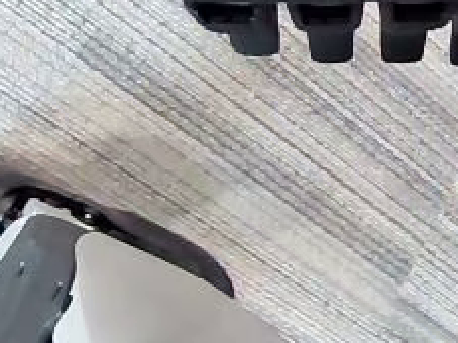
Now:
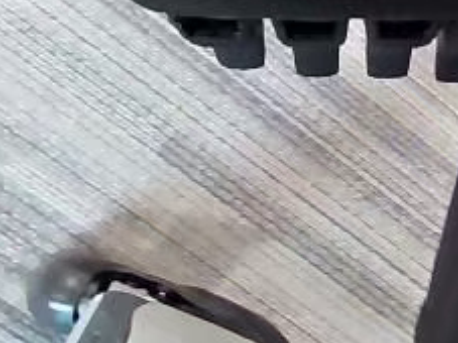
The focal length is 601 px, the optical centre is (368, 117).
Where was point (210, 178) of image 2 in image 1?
[140, 85]
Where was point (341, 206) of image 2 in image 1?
[289, 121]
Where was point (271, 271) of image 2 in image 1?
[213, 189]
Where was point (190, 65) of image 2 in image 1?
out of view
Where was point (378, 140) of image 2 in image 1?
hidden
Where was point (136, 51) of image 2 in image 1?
out of view
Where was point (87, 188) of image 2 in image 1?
out of view
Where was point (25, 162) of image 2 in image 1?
out of view
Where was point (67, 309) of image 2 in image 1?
out of view
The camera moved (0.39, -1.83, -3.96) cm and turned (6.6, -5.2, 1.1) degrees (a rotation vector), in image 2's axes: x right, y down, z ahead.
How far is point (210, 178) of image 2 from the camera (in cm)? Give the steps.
Same point in image 1: (140, 85)
Lens distortion: small
Corrected for the turn = (140, 85) rotated by (-6.6, 5.2, -1.1) degrees = (200, 158)
Disparity in y = 158 − 178 = -20 px
Pixels from centre = 158 − 117 = 41 px
Depth = (focal length × move down − pixels from centre × move ahead) / disparity = (601 × (-1.83) − 41 × (-3.96)) / (-20) = (-1099.83 − (-162.36)) / (-20) = -937.47 / (-20) = 46.9 cm
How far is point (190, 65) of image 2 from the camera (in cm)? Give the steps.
Same point in image 1: out of view, so can't triangulate
Depth ≈ 47.1 cm
